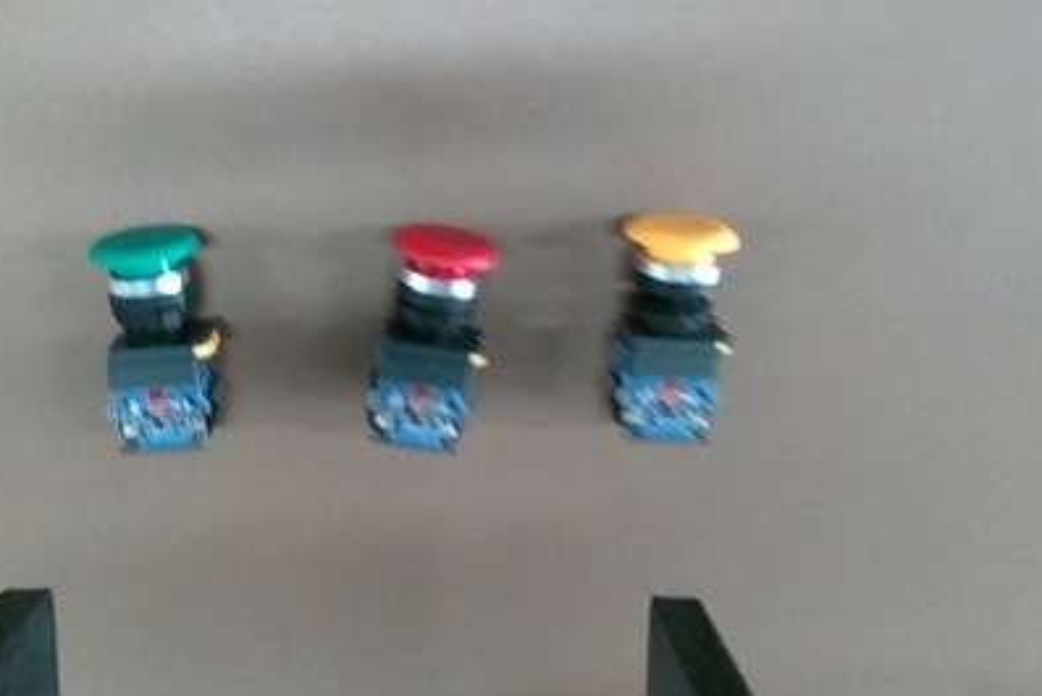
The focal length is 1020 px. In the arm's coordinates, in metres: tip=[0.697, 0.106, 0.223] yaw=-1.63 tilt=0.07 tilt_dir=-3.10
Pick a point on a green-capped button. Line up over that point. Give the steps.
Green-capped button: at (150, 250)
Spot straight below the gripper: (390, 305)
Gap right in the image ≈ -0.083 m
Gap up in the image ≈ 0.025 m
Image right, in the arm's axes = (cos(yaw), sin(yaw)) = (cos(-1.63), sin(-1.63)) = (-0.059, -0.998)
Image up, in the arm's axes = (-sin(yaw), cos(yaw)) = (0.998, -0.059)
Move = gap right · image right + gap up · image up = -0.083 · (-0.059, -0.998) + 0.025 · (0.998, -0.059) = (0.030, 0.081) m
Goal = tip + move = (0.697, 0.106) + (0.030, 0.081) = (0.727, 0.187) m
Length of the move = √(0.030² + 0.081²) = 0.086 m
Lined up to begin with (within 0.02 m)? 0.086 ≥ 0.02, so no
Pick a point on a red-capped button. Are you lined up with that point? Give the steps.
Red-capped button: at (437, 250)
Spot straight below the gripper: (390, 305)
Gap right in the image ≈ 0.017 m
Gap up in the image ≈ 0.024 m
Image right, in the arm's axes = (cos(yaw), sin(yaw)) = (cos(-1.63), sin(-1.63)) = (-0.059, -0.998)
Image up, in the arm's axes = (-sin(yaw), cos(yaw)) = (0.998, -0.059)
Move = gap right · image right + gap up · image up = 0.017 · (-0.059, -0.998) + 0.024 · (0.998, -0.059) = (0.023, -0.018) m
Goal = tip + move = (0.697, 0.106) + (0.023, -0.018) = (0.720, 0.088) m
Length of the move = √(0.023² + (-0.018)²) = 0.029 m
Lined up (within 0.02 m)? 0.029 ≥ 0.02, so no
